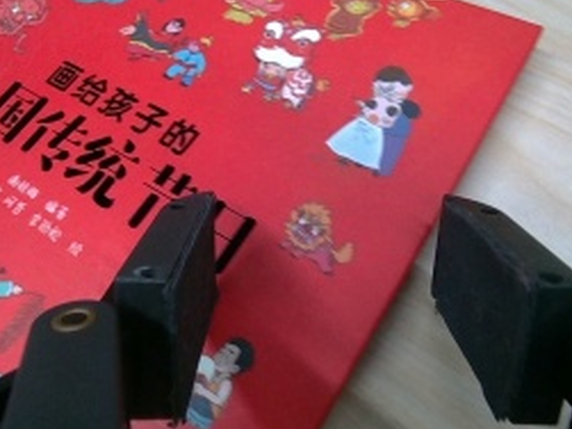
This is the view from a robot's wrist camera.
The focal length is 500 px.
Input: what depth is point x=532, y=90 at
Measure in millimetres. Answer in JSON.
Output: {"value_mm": 132}
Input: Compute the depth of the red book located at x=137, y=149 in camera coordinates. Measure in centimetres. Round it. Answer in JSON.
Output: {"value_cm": 13}
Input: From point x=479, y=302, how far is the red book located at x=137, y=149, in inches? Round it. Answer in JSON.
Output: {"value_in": 4}
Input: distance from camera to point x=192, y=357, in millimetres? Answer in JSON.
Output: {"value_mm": 75}
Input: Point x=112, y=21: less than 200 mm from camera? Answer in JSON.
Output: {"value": true}
